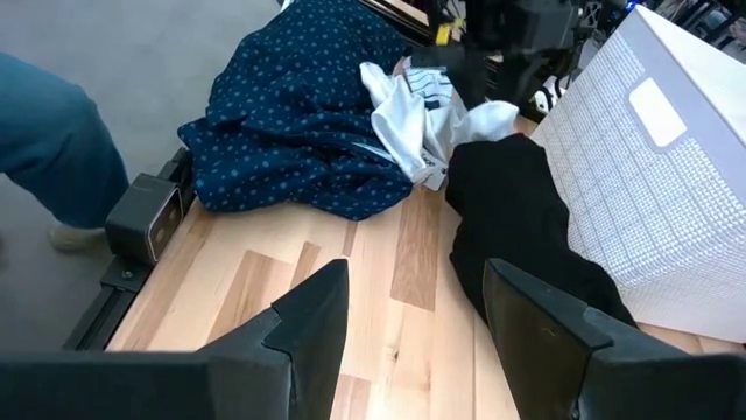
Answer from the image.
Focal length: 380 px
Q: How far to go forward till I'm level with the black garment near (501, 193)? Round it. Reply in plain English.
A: 0.26 m forward.
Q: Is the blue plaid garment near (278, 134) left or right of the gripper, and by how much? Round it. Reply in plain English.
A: 0.10 m to the left.
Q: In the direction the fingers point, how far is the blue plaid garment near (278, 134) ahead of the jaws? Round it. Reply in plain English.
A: That'd be 0.22 m.
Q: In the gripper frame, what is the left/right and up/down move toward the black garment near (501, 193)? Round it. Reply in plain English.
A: You'd move 0.11 m to the right and 0.06 m down.
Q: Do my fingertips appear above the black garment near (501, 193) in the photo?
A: No.
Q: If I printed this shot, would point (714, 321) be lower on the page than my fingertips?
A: Yes.
